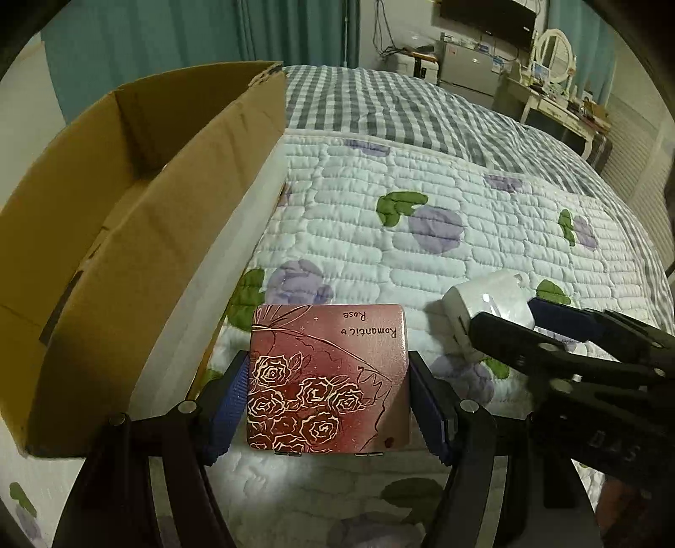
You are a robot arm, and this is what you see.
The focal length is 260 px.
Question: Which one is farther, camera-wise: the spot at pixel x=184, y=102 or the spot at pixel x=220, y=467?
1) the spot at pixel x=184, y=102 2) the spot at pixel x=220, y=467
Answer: 1)

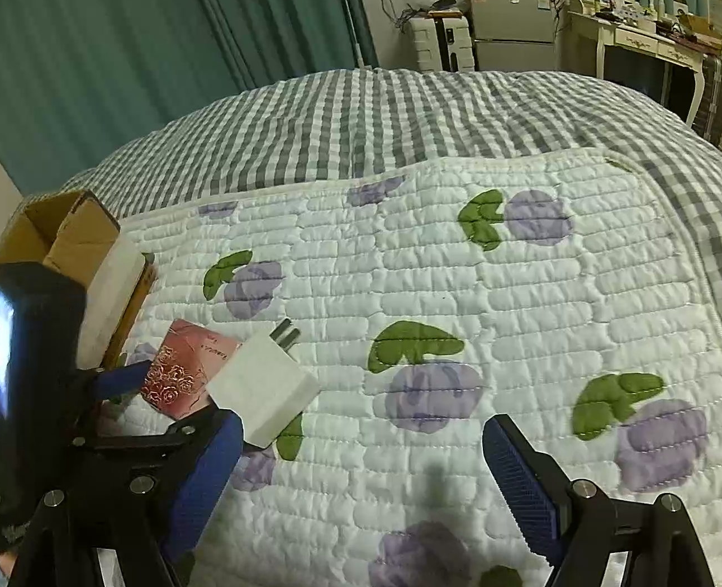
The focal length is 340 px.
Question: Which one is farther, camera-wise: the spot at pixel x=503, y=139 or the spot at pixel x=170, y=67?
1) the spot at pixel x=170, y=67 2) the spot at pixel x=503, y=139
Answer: 1)

